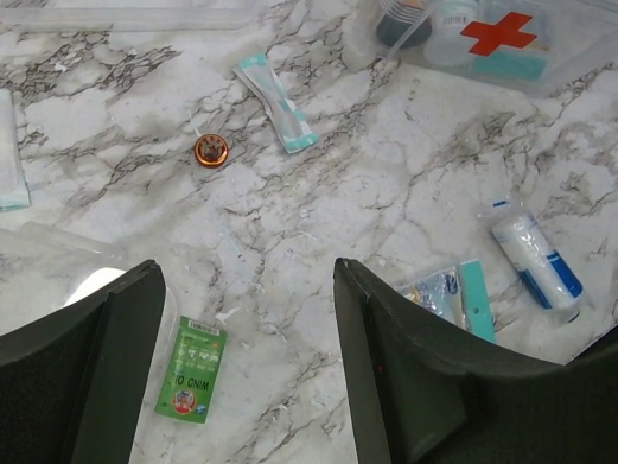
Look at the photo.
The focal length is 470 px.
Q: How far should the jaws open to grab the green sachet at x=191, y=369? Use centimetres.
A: Around 3.2 centimetres
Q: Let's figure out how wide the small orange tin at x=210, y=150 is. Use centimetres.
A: Around 2.6 centimetres
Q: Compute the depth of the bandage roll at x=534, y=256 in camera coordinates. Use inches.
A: Around 14.4 inches
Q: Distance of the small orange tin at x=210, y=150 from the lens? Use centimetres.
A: Around 35.3 centimetres
